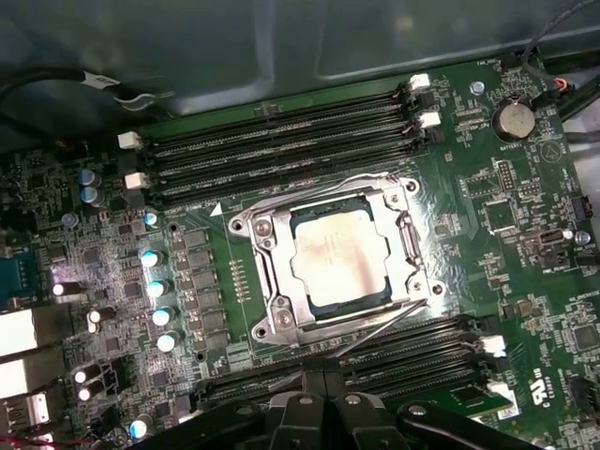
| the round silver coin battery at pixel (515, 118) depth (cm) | 20.1 |
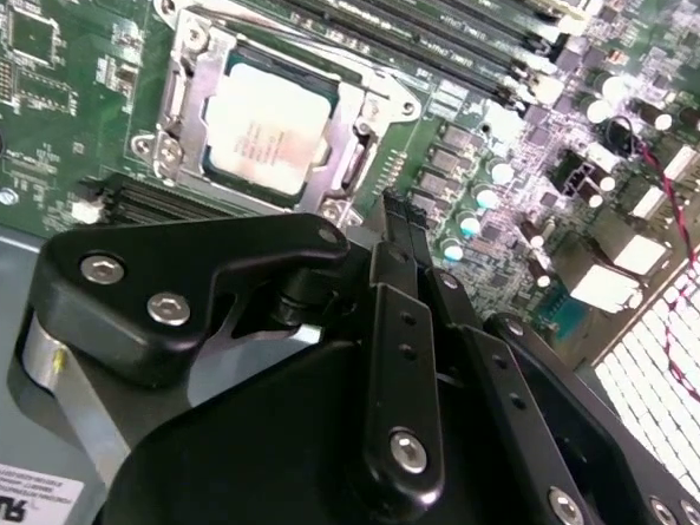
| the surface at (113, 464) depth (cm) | 6.5 |
